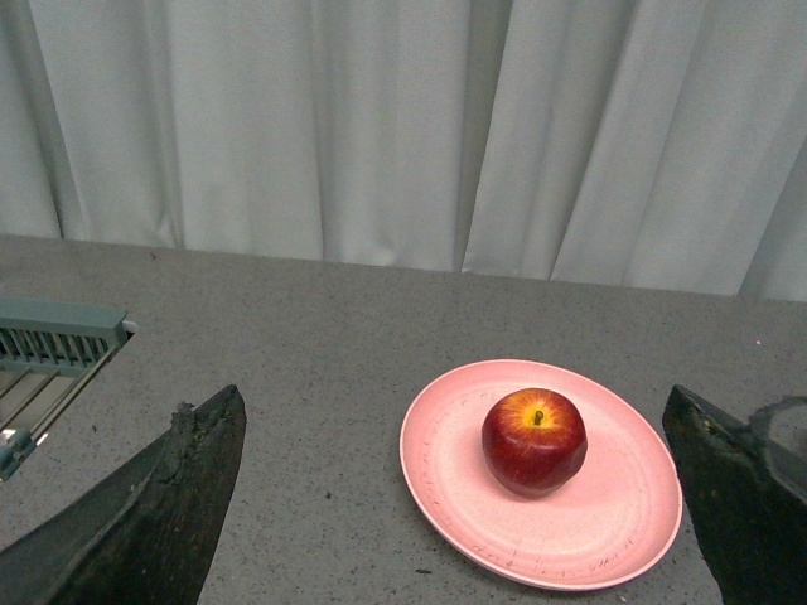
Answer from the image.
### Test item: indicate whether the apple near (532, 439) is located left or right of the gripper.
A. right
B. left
A. right

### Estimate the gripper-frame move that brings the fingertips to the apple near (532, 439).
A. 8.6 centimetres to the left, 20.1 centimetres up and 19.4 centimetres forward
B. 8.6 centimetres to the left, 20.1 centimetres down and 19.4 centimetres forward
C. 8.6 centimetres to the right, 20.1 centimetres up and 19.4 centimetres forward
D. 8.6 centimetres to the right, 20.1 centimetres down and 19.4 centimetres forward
D. 8.6 centimetres to the right, 20.1 centimetres down and 19.4 centimetres forward

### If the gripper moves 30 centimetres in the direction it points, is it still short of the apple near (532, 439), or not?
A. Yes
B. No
B. No

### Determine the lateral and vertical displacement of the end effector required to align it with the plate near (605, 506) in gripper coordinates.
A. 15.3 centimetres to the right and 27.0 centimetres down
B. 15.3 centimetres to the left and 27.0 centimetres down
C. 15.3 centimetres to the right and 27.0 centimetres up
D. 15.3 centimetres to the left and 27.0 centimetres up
A. 15.3 centimetres to the right and 27.0 centimetres down

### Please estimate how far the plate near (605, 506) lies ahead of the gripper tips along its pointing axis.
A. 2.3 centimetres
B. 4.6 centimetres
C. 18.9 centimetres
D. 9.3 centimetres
C. 18.9 centimetres

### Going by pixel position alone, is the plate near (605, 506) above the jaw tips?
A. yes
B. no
B. no

